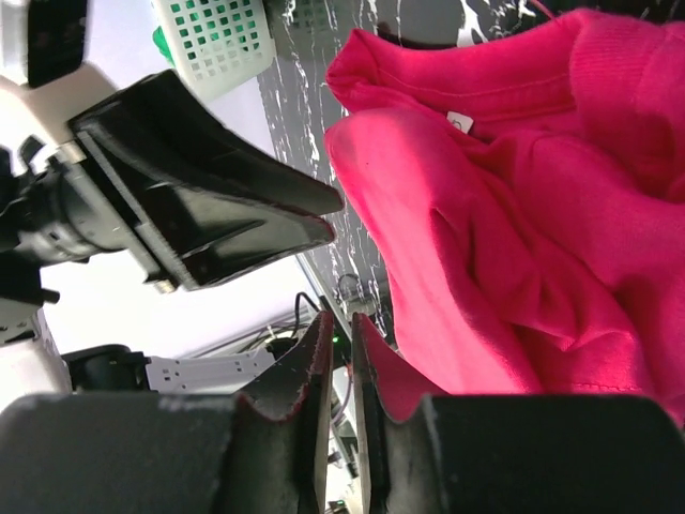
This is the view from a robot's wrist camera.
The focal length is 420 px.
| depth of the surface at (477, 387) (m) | 0.198 |
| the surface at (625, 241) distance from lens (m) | 0.113 |
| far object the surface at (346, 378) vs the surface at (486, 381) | surface at (346, 378) |
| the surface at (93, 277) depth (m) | 0.793 |
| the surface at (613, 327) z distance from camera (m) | 0.119 |
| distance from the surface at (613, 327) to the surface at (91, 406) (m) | 0.130 |
